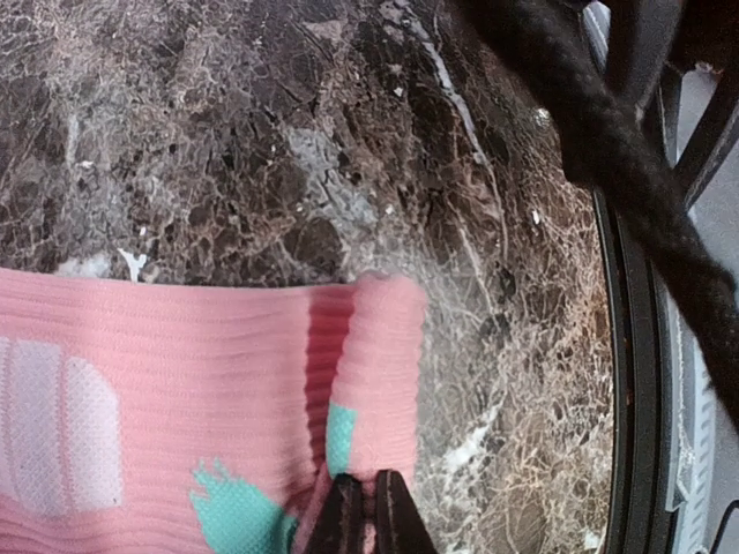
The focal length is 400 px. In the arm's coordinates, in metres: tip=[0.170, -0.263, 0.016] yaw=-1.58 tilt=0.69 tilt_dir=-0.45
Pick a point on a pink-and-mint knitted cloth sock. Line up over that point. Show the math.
Pink-and-mint knitted cloth sock: at (178, 420)
Spot straight below the gripper: (356, 477)
Gap right in the image ~ -0.047 m
Gap up in the image ~ 0.019 m
Image right, in the arm's axes = (cos(yaw), sin(yaw)) = (cos(-1.58), sin(-1.58)) = (-0.009, -1.000)
Image up, in the arm's axes = (-sin(yaw), cos(yaw)) = (1.000, -0.009)
Move = gap right * image right + gap up * image up = -0.047 * (-0.009, -1.000) + 0.019 * (1.000, -0.009) = (0.019, 0.047) m
Goal = tip + move = (0.170, -0.263) + (0.019, 0.047) = (0.189, -0.216) m
Length of the move = sqrt(0.019**2 + 0.047**2) = 0.051 m
Lined up already (within 0.02 m)? 0.051 >= 0.02, so no
